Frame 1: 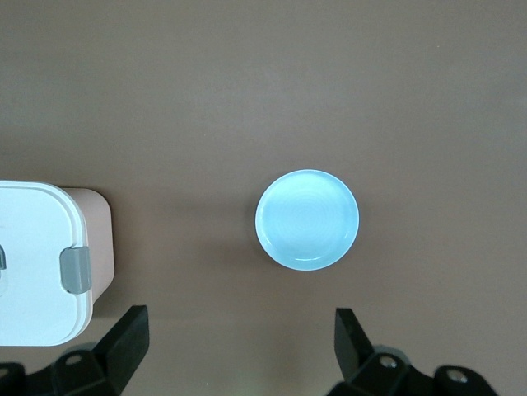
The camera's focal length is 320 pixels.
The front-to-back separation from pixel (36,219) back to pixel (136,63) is 11.8 centimetres.
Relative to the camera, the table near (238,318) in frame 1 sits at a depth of 61.6 centimetres.
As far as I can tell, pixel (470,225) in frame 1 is 58.6 centimetres from the camera.
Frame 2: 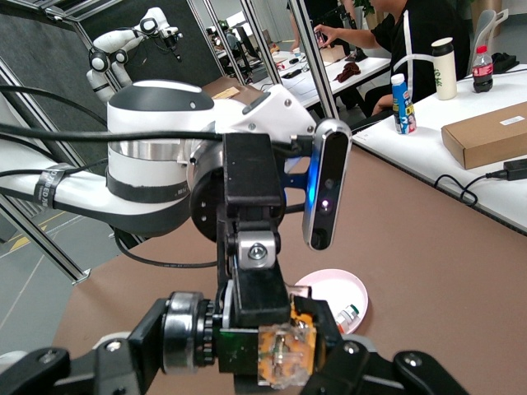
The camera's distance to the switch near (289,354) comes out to 12.9 centimetres.
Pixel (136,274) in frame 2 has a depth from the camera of 105.5 centimetres.
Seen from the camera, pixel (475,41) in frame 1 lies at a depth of 53.3 centimetres.
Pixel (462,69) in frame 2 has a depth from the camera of 139.0 centimetres.
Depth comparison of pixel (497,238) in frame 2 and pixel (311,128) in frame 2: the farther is pixel (497,238) in frame 2.
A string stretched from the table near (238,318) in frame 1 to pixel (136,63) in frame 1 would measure 49.7 centimetres.
